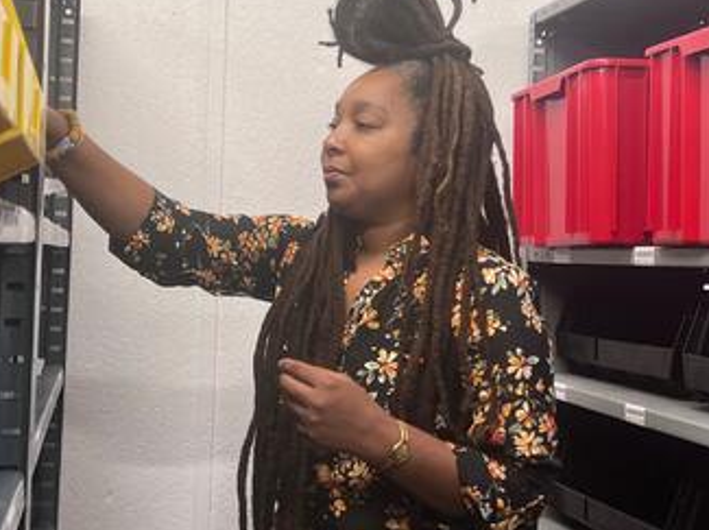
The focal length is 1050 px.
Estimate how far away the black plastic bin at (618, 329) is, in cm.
221.7
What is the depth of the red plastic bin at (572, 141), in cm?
198.7
